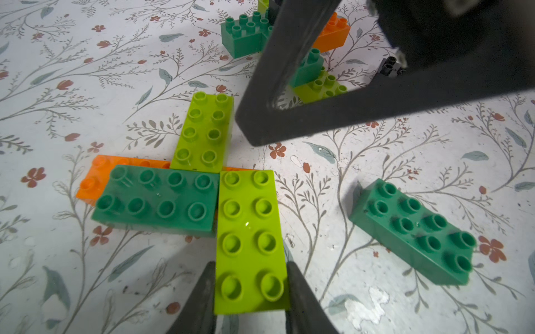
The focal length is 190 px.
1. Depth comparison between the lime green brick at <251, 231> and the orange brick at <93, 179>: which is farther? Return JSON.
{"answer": "orange brick"}
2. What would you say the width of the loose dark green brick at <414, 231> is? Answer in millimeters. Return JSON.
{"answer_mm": 36}
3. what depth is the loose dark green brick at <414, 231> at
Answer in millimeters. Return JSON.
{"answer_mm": 119}
